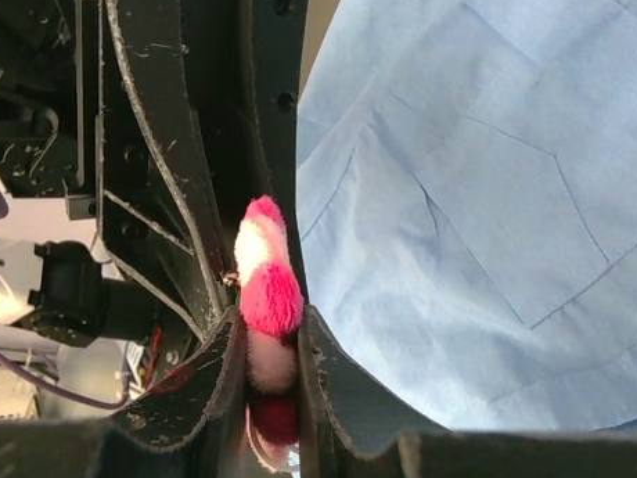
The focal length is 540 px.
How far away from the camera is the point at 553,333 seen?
0.810 ft

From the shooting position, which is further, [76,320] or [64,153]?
[76,320]

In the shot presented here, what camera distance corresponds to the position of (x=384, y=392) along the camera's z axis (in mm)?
90

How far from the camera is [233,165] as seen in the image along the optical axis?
0.614ft

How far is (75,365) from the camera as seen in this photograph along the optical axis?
77.3 centimetres

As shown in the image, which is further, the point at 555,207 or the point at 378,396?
the point at 555,207

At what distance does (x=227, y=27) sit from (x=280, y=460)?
0.138m

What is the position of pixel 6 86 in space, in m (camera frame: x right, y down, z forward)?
(-0.147, -0.072, 0.247)

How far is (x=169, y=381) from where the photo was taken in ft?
0.300

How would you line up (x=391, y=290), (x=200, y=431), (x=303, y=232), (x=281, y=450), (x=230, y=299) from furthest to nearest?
(x=303, y=232), (x=391, y=290), (x=230, y=299), (x=281, y=450), (x=200, y=431)

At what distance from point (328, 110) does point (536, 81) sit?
0.155 meters

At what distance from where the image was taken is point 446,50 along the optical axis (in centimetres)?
32.6

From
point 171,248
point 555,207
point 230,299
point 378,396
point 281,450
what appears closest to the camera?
point 378,396

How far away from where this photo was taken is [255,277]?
0.405ft

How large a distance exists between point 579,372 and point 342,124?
21.2cm

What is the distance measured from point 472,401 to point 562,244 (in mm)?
82

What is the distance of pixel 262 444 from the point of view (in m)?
0.121

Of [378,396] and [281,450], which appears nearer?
[378,396]

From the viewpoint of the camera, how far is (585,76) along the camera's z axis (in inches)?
10.33

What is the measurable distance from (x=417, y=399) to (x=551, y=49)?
0.626ft

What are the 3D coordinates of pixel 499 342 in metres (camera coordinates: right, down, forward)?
(0.086, 0.050, 0.262)

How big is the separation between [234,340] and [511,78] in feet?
0.782

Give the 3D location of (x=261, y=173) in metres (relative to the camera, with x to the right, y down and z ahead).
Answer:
(-0.019, -0.021, 0.177)
